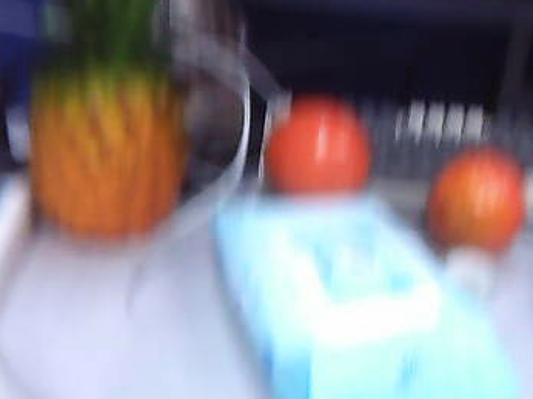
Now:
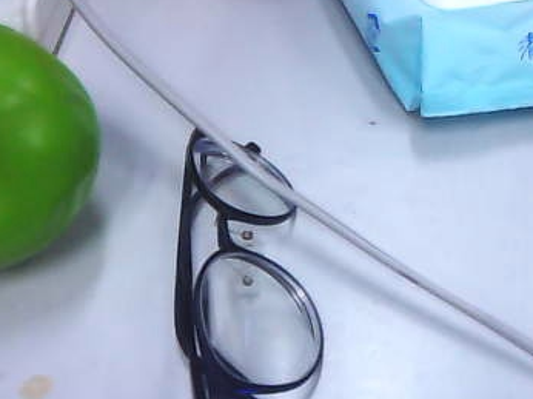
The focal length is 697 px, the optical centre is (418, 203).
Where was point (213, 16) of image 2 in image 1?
[120, 334]
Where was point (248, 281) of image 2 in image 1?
out of view
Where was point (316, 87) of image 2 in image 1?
out of view
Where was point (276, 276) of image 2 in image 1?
out of view
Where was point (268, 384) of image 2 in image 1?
out of view
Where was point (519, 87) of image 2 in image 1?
out of view
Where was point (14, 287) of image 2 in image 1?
out of view
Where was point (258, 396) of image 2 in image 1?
out of view
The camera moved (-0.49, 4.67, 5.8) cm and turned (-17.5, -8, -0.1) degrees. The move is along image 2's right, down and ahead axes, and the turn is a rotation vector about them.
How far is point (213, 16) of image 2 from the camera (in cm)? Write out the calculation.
In image 1: (120, 334)
Lens distortion: small
With the camera's turn undone = (120, 334) rotated by (17.5, 8, 0.1) degrees = (232, 117)
Disparity in y = 117 − 16 = 101 px
Pixels from centre = 117 − 203 = -86 px
Depth = (focal length × move down − pixels from centre × move ahead) ÷ disparity = (697 × 4.67 − (-86) × 5.8) ÷ 101 = (3254.99 − (-498.8)) ÷ 101 = 3753.79 ÷ 101 = 37.2 cm
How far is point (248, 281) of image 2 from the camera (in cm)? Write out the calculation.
In image 1: out of view, so can't triangulate
Depth by eye ≈ 25.2 cm
